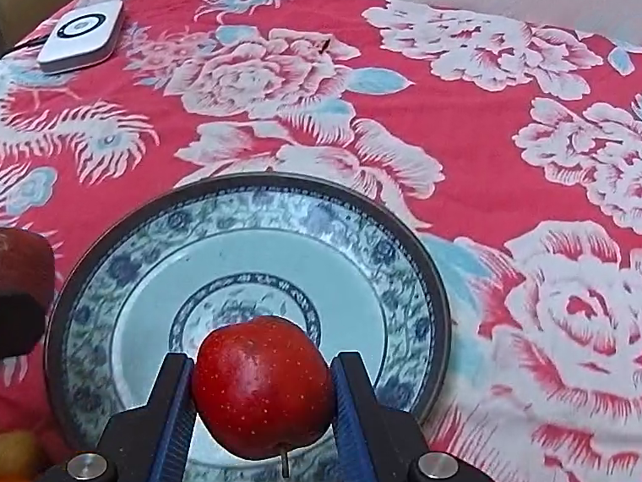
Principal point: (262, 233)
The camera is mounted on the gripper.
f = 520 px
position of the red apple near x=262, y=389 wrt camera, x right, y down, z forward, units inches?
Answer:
(0.0, 1.2, 4.0)
